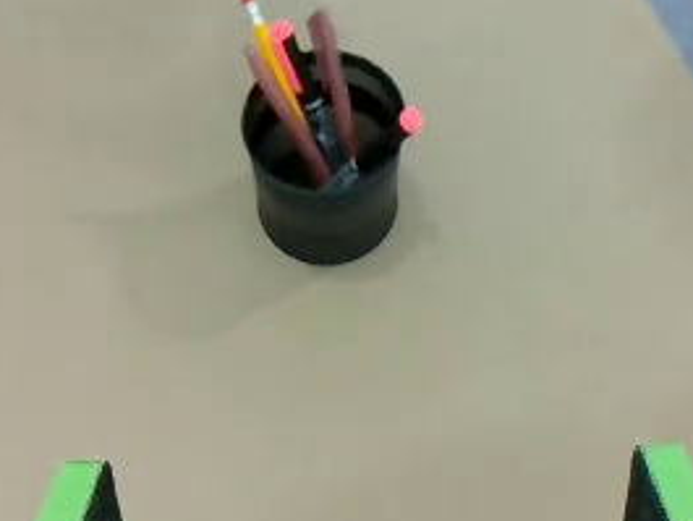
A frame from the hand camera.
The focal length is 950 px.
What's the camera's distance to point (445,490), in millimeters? 496mm
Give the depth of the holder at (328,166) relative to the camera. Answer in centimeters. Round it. 49cm
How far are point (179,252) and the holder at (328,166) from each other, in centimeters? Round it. 11cm
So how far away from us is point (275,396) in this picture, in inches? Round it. 20in
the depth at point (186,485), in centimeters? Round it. 50cm
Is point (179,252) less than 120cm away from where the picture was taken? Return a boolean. true
